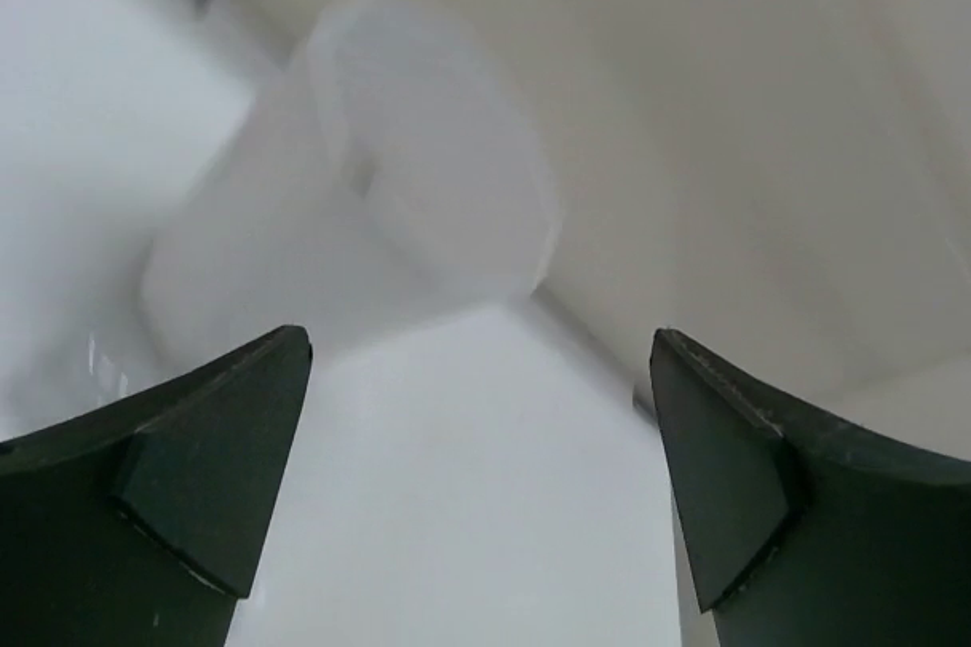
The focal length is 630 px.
Need the left-right offset of the bin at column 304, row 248 wrt the fingertips.
Answer:
10.7cm left
how far do I still have to push forward to be even with the bin
Answer:
15.3cm
